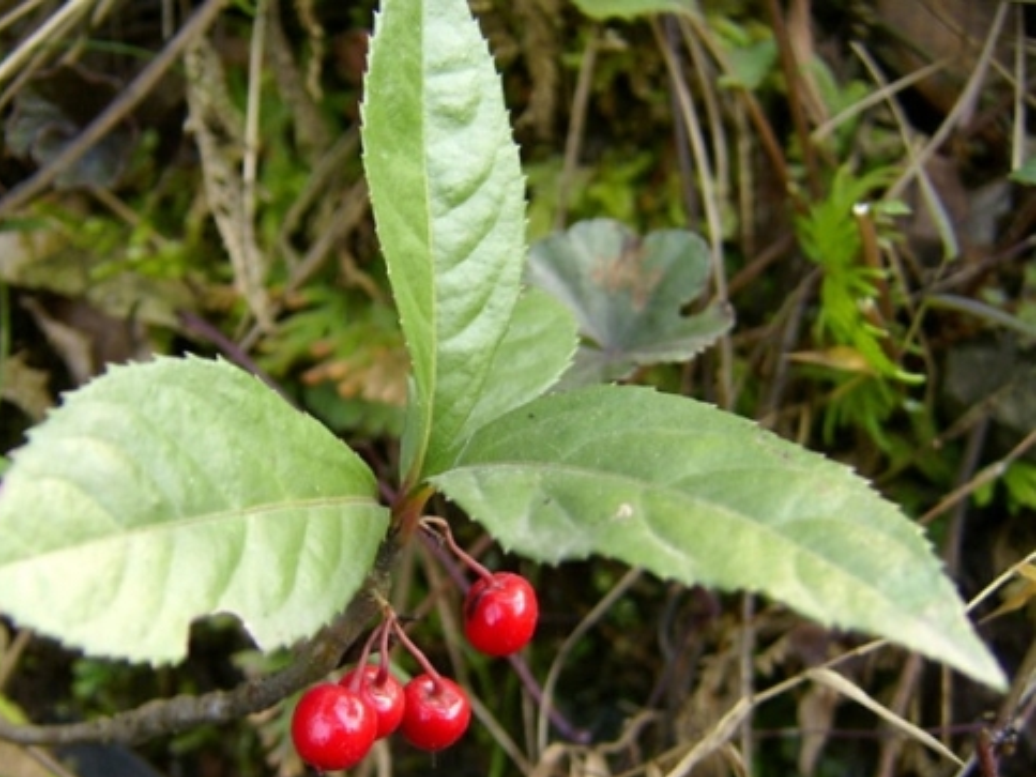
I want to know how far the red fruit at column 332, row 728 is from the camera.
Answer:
The red fruit at column 332, row 728 sits about 0.135 meters away.
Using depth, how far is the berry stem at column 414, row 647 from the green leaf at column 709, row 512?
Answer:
My estimate is 0.030 meters.
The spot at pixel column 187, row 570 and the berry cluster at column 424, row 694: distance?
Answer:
approx 0.031 meters
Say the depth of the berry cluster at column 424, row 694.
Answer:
Depth: 0.147 meters.
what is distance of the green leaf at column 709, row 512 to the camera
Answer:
Depth: 0.125 meters.
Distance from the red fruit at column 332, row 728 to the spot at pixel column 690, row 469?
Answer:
Roughly 0.035 meters.
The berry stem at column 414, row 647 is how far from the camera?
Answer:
The camera is 0.141 meters from the berry stem at column 414, row 647.
